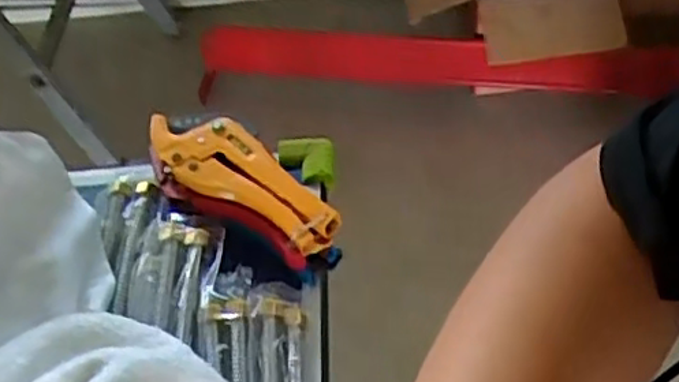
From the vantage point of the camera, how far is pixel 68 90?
5.443 feet

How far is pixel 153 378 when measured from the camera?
0.62 m

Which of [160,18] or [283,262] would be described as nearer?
[283,262]

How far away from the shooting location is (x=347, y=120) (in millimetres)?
1722

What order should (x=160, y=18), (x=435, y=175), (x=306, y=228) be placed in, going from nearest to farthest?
(x=306, y=228) → (x=435, y=175) → (x=160, y=18)

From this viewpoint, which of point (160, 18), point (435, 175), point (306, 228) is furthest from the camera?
point (160, 18)

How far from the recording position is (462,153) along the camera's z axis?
5.751 feet

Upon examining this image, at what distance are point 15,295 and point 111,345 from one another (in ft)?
0.41

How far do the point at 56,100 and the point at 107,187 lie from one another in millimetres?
834

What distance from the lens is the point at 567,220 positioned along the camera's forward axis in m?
0.34

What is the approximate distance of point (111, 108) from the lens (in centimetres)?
177.4

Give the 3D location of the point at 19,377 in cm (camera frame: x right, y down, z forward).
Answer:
(-23.6, 13.8, 63.3)

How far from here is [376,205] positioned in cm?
171.4

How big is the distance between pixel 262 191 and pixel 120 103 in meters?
1.17

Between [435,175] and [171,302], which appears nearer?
[171,302]

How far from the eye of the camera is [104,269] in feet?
2.48

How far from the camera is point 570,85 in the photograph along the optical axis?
1767mm

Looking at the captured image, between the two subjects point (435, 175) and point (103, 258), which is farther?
point (435, 175)

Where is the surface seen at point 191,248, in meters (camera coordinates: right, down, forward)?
(-0.128, 0.051, 0.735)

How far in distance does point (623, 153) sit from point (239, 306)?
0.43 m

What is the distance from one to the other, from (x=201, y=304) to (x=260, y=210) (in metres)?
0.10

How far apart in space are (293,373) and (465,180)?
1126 millimetres

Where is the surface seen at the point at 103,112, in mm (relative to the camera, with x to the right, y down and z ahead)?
(-485, -162, 1742)
